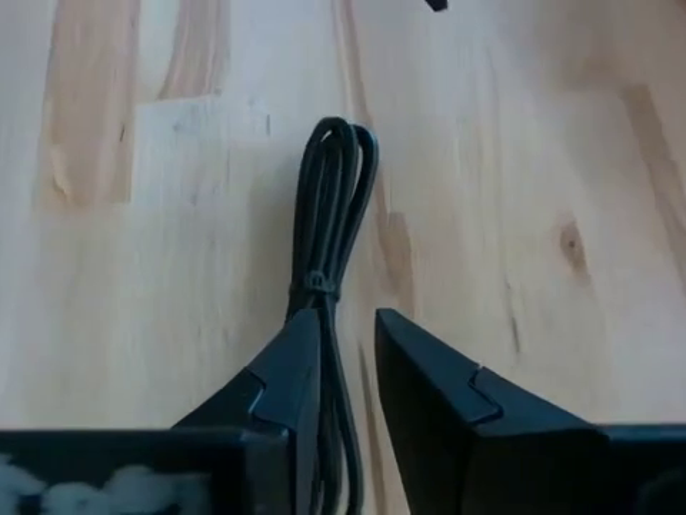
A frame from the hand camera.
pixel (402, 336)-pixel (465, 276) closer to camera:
Pixel (402, 336).
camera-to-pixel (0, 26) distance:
0.214 meters.
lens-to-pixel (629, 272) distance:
0.177 meters.
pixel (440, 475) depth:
0.075 meters.
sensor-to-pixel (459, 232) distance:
0.182 meters.
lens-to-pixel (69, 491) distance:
0.034 meters.
